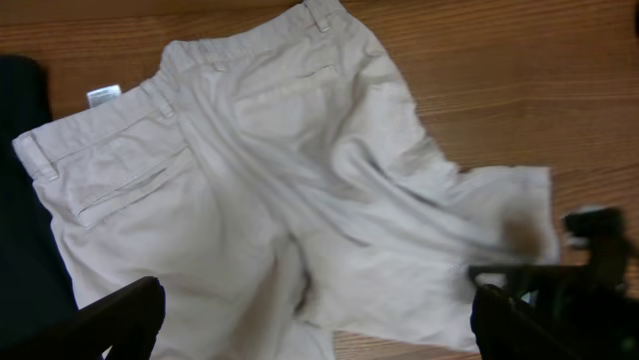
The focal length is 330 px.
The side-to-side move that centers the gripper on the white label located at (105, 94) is 10.3 inches to the left.
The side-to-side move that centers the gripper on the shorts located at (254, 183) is 3.2 inches to the left.
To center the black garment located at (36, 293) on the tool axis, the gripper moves 11.9 inches to the left and 7.3 inches down.
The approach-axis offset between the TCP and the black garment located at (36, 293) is 7.2 inches.
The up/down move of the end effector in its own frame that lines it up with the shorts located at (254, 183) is 4.1 inches down.
